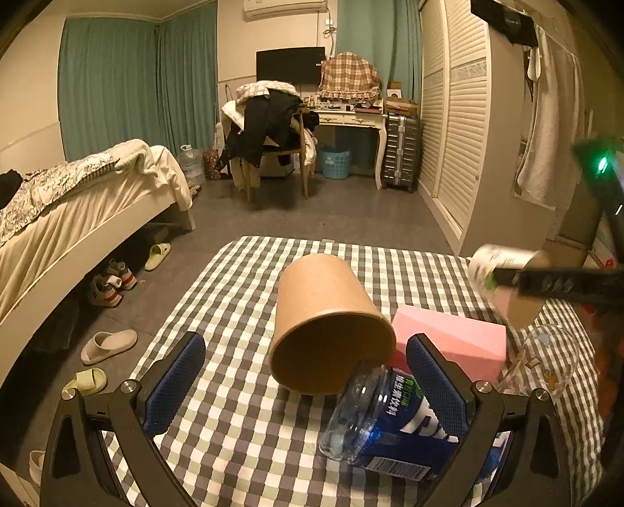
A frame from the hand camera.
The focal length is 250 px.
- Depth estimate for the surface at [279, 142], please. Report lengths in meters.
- 1.376 m from the camera.
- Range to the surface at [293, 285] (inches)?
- I'd say 6.9 in.
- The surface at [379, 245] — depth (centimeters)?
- That's 134.5 cm.
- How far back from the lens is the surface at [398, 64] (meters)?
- It's roughly 1.809 m from the lens.
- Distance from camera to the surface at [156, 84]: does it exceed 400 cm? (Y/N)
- N
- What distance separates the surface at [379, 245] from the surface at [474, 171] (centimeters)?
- Estimated: 69.8 cm.
